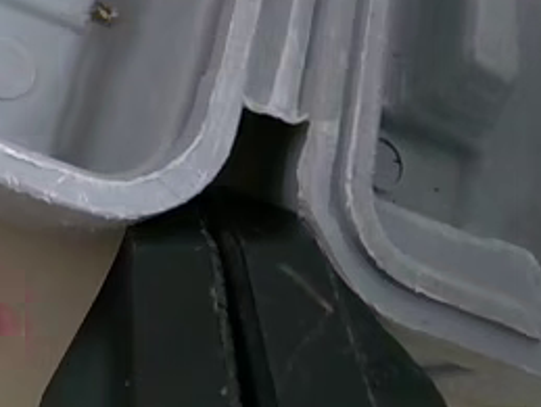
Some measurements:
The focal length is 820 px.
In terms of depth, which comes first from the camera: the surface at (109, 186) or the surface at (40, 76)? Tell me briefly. It's the surface at (109, 186).
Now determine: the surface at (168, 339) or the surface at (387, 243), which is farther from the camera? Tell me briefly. I'd go with the surface at (387, 243).
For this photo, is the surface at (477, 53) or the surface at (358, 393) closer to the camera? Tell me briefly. The surface at (358, 393) sits closer.
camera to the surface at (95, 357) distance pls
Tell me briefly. The surface at (95, 357) sits about 2.7 inches away.
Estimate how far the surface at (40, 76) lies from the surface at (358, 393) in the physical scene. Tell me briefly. Around 2.4 inches, point to point.
